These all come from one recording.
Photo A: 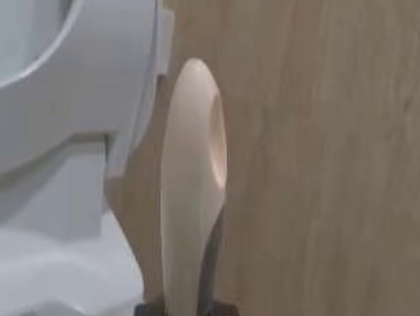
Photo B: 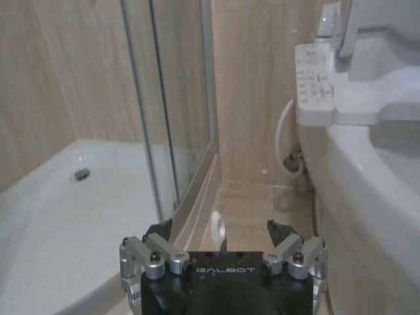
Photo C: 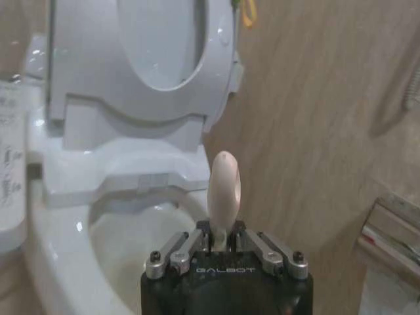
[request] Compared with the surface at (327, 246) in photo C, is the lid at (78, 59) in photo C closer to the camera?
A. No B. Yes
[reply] B. Yes
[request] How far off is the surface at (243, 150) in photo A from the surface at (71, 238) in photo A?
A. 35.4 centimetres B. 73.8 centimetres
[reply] A. 35.4 centimetres
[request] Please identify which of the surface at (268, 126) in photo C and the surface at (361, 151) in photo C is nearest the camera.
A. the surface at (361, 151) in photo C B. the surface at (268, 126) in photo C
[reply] A. the surface at (361, 151) in photo C
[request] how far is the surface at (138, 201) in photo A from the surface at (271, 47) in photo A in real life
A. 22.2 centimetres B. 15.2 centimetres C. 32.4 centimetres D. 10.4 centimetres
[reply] C. 32.4 centimetres
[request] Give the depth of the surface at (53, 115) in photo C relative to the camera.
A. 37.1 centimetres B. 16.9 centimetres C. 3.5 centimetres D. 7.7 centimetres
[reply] A. 37.1 centimetres
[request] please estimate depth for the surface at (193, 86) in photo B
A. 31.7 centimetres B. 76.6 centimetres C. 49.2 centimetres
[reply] B. 76.6 centimetres
